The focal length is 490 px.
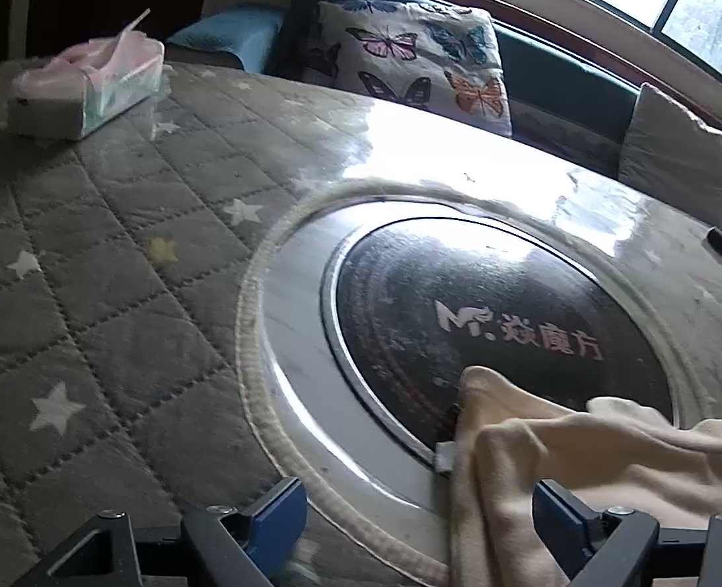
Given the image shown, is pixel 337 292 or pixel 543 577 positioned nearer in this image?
pixel 543 577

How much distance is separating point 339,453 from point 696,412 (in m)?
0.249

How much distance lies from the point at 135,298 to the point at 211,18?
1354 mm

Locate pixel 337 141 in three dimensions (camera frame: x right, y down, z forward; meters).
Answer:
(-0.022, -0.133, 0.414)

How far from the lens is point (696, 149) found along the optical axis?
1667mm

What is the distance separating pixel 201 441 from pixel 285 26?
1677 millimetres

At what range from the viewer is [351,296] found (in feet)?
0.877

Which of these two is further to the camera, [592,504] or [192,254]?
[192,254]

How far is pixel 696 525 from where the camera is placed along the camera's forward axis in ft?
0.562

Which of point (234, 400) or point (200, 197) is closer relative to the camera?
point (234, 400)

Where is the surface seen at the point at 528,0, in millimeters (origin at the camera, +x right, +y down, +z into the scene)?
(786, -1543, 2105)

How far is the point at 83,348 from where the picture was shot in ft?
0.629

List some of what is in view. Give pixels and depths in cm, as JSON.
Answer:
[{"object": "round black cooktop", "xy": [483, 299], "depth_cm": 29.6}, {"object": "tissue box", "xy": [86, 88], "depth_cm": 29.7}, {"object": "cream garment", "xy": [628, 452], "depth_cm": 19.8}, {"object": "butterfly pillow", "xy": [417, 61], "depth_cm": 140.0}]

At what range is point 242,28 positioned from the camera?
120.4 cm

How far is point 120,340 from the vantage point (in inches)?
7.90

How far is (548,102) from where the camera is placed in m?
1.742

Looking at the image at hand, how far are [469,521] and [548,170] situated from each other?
1.481ft

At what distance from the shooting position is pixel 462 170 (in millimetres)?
435
